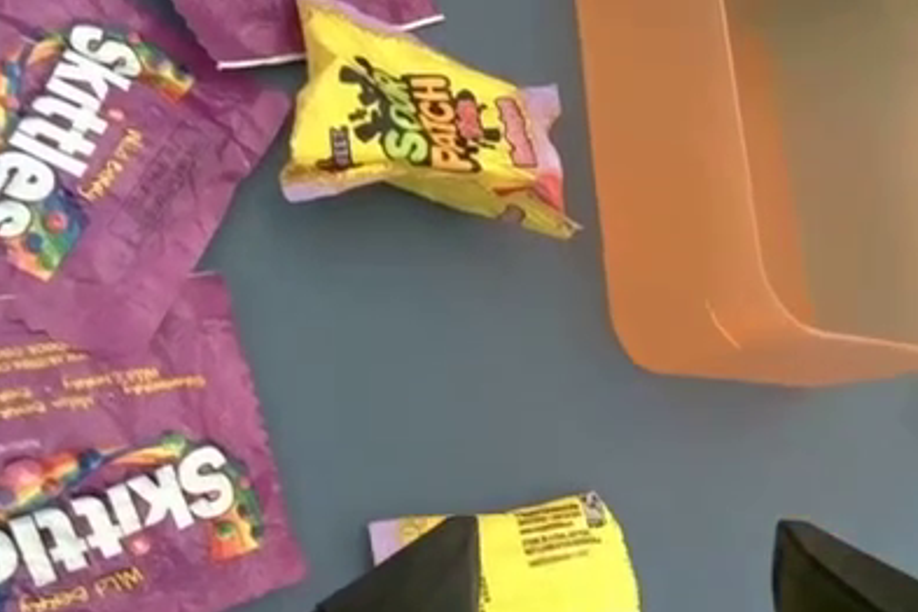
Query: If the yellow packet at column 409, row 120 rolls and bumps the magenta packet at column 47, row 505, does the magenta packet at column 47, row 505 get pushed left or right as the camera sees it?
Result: Left.
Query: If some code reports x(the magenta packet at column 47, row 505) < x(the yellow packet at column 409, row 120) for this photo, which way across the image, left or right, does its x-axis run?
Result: Right.
